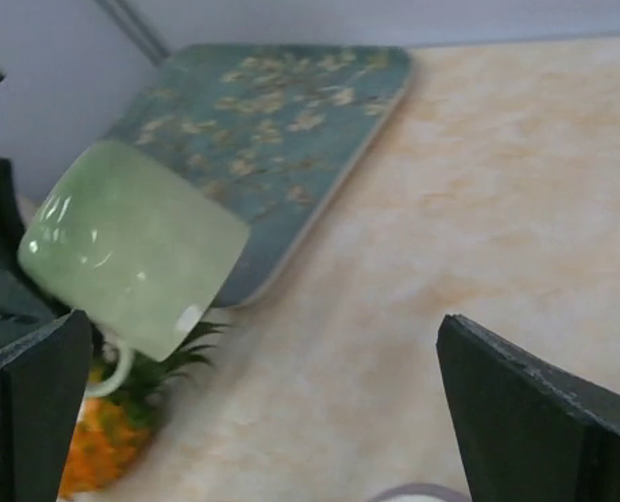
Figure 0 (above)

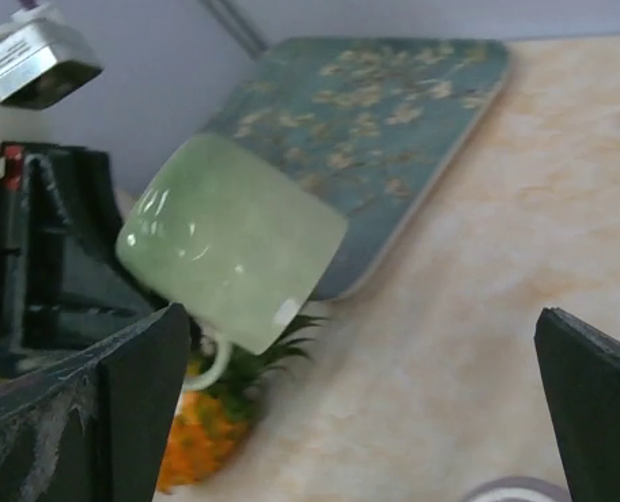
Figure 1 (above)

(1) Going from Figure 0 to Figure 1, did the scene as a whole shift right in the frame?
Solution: Yes
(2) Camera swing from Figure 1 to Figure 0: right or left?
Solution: Right
